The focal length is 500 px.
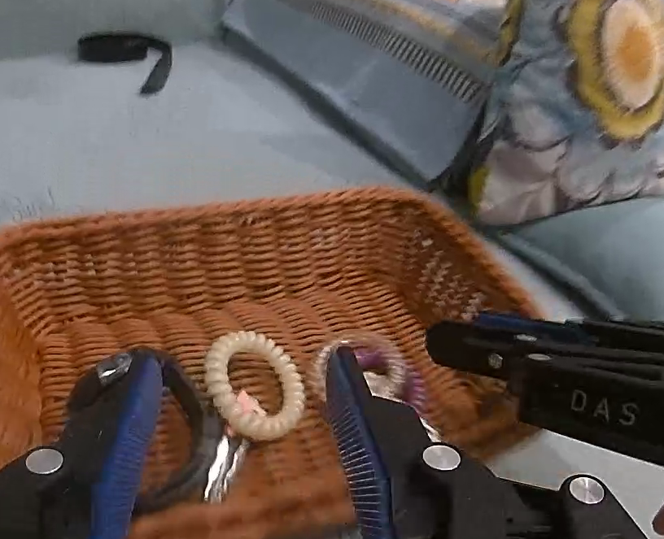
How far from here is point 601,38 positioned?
365 millimetres

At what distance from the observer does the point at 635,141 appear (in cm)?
42.2

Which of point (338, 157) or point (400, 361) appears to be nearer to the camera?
point (400, 361)

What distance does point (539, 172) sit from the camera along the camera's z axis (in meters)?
0.425

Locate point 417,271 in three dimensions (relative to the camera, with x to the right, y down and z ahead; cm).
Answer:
(5.8, 0.1, 33.3)

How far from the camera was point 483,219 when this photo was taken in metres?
0.469

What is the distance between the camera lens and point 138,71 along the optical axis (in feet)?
2.375

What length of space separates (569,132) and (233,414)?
37.4 centimetres

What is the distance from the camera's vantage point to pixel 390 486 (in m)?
0.076

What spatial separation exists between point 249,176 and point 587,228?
1.082 feet

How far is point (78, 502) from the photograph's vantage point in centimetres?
6.5

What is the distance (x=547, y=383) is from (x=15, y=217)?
1.265 ft

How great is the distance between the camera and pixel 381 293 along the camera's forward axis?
0.337 meters

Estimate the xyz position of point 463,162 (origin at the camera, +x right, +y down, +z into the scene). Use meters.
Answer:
(0.140, -0.109, 0.503)

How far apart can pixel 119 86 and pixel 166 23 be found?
1.178ft

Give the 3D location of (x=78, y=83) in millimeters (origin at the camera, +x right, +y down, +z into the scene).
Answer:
(-378, -284, 652)

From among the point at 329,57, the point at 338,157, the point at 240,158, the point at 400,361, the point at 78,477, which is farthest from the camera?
the point at 329,57

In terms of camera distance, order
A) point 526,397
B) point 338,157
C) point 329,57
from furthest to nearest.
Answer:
point 329,57 > point 338,157 > point 526,397

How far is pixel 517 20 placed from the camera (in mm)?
396

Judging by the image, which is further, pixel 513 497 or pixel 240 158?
pixel 240 158

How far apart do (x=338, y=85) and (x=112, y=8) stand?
1.806 feet

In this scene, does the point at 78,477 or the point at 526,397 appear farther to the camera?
the point at 526,397

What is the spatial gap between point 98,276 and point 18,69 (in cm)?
69.8
